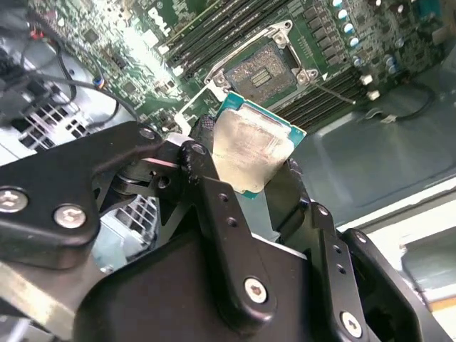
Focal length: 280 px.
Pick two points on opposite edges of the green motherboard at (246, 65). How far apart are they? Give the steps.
Actual size ≈ 35.5 cm
Opposite edges: (85, 65), (432, 65)
Apparent size = 432 - 85 = 347 px
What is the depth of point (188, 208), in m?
0.091
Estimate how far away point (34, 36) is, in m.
0.266
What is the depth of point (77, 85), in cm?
28.8
